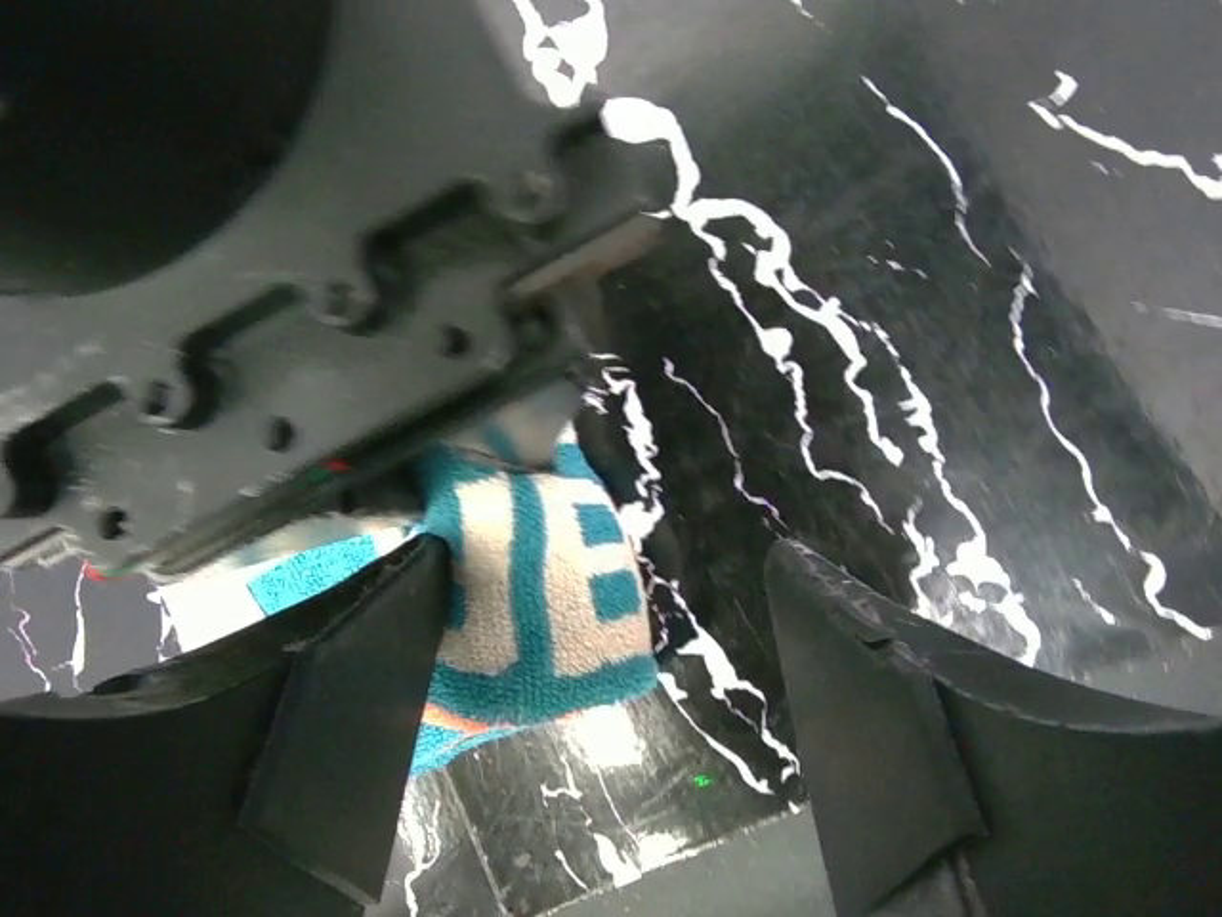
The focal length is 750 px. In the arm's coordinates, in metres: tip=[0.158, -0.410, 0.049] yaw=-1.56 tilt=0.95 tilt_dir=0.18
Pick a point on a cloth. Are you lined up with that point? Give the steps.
Cloth: at (545, 640)
Going straight down, the gripper lands at: (604, 562)
Gap right in the image: about -0.009 m
Gap up in the image: about -0.015 m
Image right, in the arm's axes = (cos(yaw), sin(yaw)) = (cos(-1.56), sin(-1.56)) = (0.011, -1.000)
Image up, in the arm's axes = (-sin(yaw), cos(yaw)) = (1.000, 0.011)
Move = gap right * image right + gap up * image up = -0.009 * (0.011, -1.000) + (-0.015) * (1.000, 0.011) = (-0.015, 0.009) m
New position = tip + move = (0.158, -0.410) + (-0.015, 0.009) = (0.143, -0.401) m
Length of the move = sqrt((-0.015)^2 + 0.009^2) = 0.017 m
Lined up (within 0.02 m)? 0.017 < 0.02, so yes
